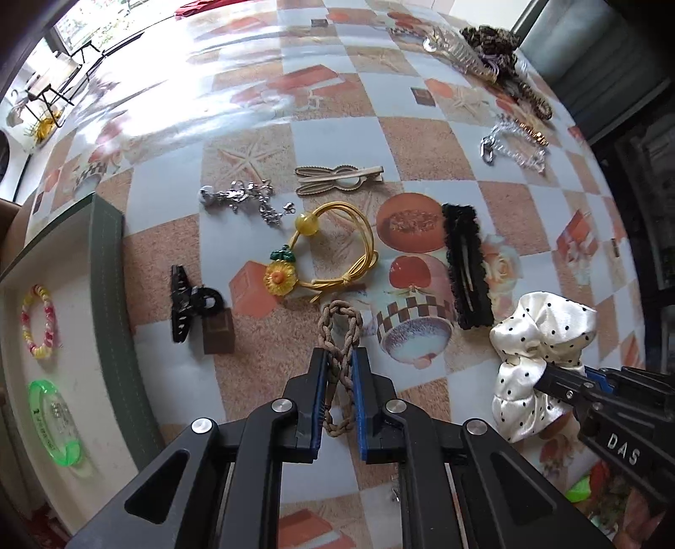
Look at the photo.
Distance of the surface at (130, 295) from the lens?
12.9 centimetres
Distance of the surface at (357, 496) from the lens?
12.5 centimetres
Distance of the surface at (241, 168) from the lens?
15.1 centimetres
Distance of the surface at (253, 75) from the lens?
16.7 centimetres
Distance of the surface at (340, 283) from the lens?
14.1 centimetres
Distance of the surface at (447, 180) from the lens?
16.6 centimetres
